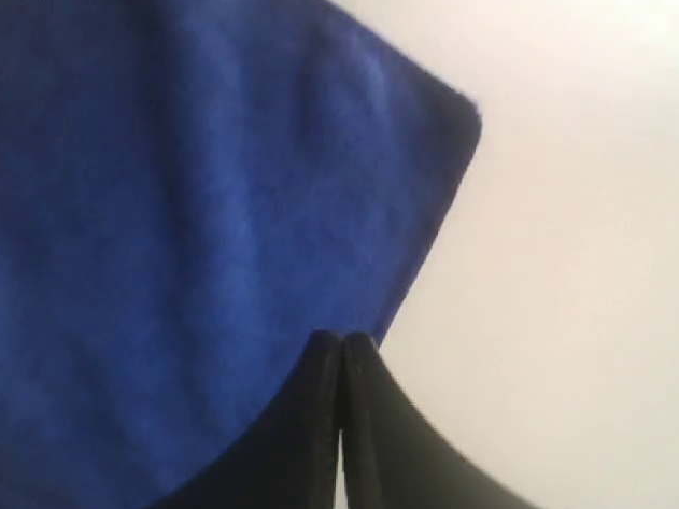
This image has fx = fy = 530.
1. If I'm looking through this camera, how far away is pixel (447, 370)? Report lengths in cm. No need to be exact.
I'd say 22 cm.
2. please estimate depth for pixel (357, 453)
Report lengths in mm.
Around 76 mm.
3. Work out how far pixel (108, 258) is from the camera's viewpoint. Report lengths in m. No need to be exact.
The depth is 0.18 m.
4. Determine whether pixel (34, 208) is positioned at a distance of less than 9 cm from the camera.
No.
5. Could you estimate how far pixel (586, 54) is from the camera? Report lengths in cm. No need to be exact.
About 22 cm from the camera.
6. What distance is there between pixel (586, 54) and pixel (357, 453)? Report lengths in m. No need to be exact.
I'd say 0.21 m.
